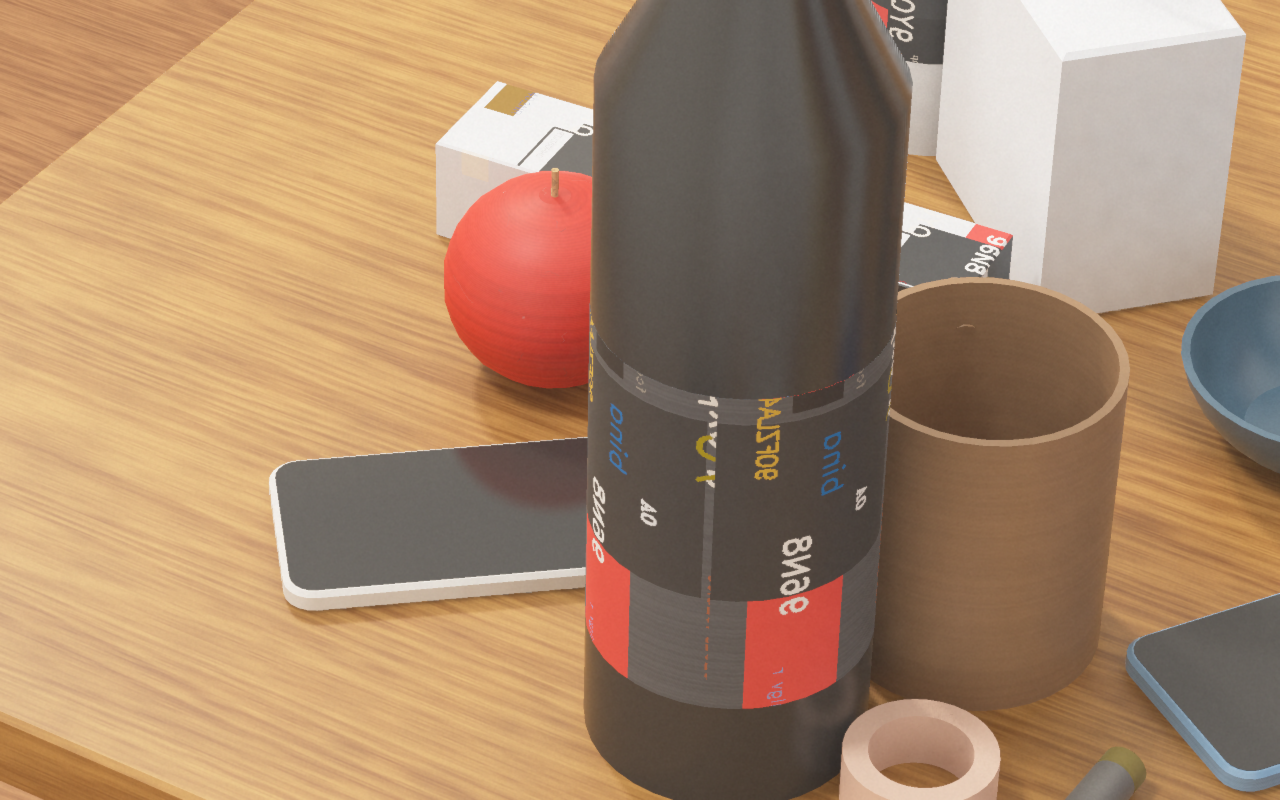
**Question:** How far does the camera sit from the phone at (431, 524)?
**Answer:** 1.34 m

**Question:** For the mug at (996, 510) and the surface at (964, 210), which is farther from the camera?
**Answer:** the surface at (964, 210)

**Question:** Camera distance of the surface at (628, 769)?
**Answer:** 1.26 m

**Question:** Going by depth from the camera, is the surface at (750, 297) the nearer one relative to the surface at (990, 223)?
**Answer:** yes

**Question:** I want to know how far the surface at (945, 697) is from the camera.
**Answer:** 1.29 m

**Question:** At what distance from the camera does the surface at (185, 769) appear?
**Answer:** 1.26 m

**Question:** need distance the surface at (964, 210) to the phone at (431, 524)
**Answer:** 0.27 m

